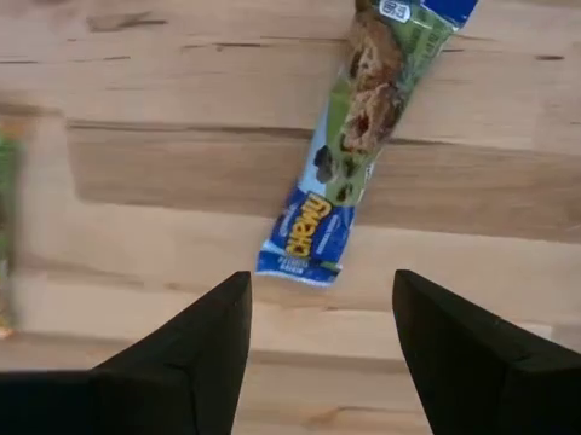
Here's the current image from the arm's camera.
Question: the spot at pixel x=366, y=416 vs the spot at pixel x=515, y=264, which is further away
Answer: spot at pixel x=366, y=416

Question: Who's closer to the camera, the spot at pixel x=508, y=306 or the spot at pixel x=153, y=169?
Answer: spot at pixel x=153, y=169

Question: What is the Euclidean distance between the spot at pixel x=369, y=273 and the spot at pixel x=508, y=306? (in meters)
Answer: 0.077

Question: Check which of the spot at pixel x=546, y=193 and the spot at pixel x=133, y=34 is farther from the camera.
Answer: spot at pixel x=546, y=193

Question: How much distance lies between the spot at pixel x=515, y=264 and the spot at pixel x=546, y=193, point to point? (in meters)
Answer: 0.038

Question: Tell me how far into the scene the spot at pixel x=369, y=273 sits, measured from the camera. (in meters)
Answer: 0.201

